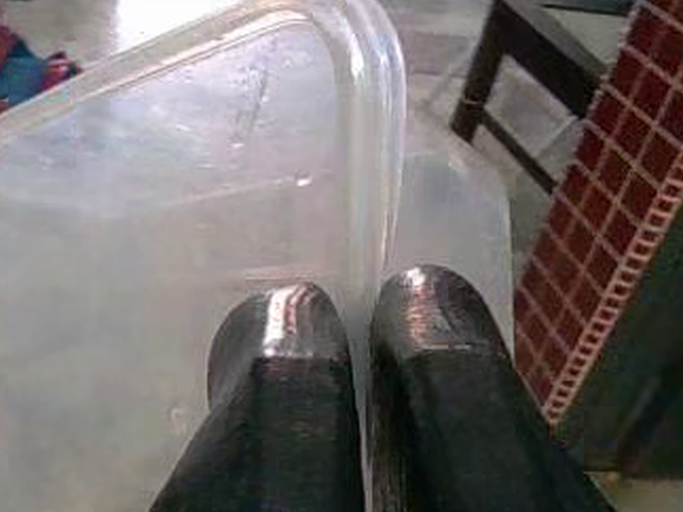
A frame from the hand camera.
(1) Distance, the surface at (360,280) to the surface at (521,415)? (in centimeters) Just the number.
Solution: 3.2
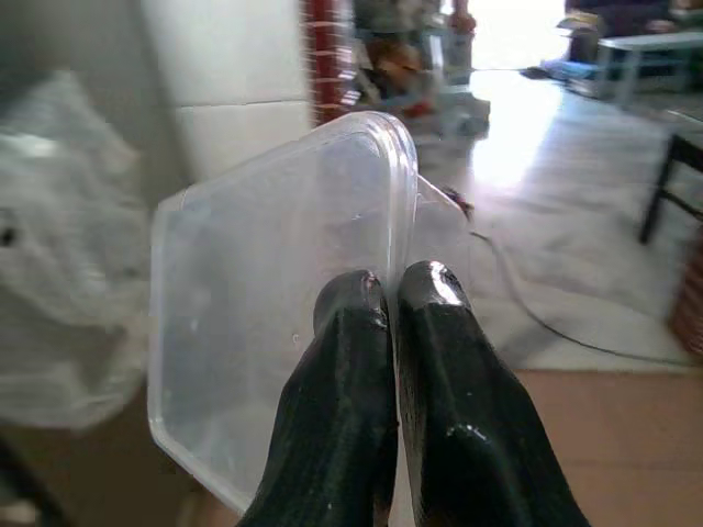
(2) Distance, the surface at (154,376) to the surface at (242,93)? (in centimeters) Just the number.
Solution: 79.8
